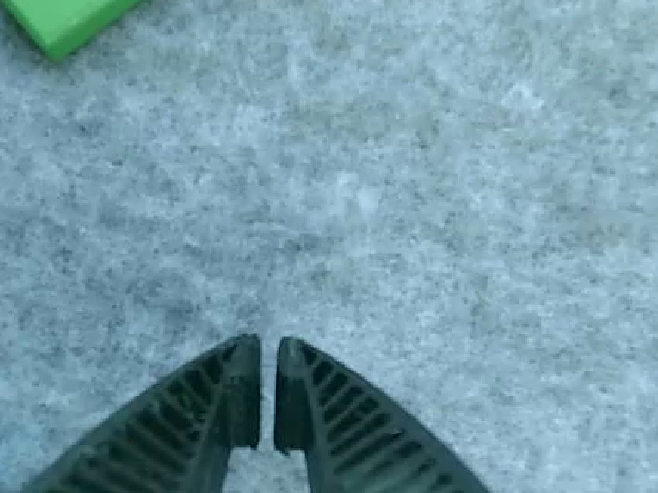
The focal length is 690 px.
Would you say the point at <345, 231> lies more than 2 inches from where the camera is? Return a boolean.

true

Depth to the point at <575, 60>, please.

6.0 inches from the camera.

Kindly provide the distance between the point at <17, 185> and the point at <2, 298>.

Somewhere around 0.9 inches.

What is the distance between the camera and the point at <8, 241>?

I'd estimate 5.4 inches.

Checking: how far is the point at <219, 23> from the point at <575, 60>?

Roughly 3.0 inches.

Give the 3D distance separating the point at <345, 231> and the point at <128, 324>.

It's about 1.9 inches.

